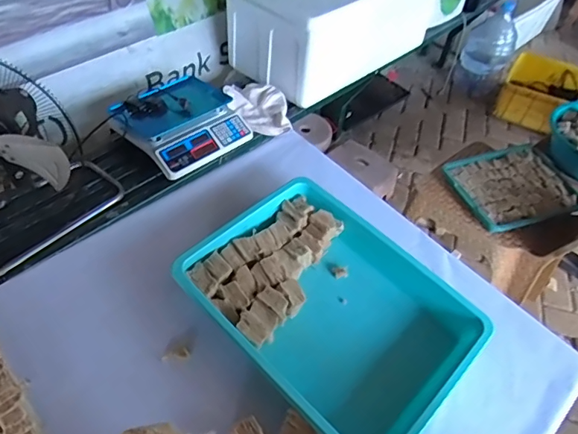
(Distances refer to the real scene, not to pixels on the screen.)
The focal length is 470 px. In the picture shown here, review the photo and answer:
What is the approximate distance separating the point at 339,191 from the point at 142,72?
112.2 cm

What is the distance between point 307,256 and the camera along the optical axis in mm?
655

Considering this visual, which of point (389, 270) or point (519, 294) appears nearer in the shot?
point (389, 270)

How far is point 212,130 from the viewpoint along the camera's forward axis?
1366 millimetres

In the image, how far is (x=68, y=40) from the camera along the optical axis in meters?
1.410

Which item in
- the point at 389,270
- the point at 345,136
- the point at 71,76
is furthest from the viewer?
the point at 345,136

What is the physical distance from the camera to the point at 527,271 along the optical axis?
1.264 meters

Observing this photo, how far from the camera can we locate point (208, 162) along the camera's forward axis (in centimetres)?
136.6

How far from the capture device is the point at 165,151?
1.280m

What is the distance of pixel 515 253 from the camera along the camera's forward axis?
1.255 m

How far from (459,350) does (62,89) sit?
1.410 m

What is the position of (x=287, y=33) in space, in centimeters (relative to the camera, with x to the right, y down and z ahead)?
(-0.5, -55.5, 141.1)

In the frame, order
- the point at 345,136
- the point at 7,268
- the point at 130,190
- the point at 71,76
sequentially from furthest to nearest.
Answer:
1. the point at 345,136
2. the point at 71,76
3. the point at 130,190
4. the point at 7,268

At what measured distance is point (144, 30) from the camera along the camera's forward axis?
155.9 centimetres

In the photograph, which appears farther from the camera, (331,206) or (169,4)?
(169,4)

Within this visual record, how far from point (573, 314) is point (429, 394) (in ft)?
4.174

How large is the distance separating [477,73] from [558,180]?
3.660ft

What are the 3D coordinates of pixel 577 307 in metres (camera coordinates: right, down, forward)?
(0.967, 0.304, 1.628)

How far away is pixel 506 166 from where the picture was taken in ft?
4.544

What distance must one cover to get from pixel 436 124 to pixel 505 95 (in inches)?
12.80

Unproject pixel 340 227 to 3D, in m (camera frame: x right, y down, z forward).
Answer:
(0.073, 0.016, 0.676)

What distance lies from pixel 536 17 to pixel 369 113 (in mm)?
1109

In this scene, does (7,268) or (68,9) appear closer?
(7,268)
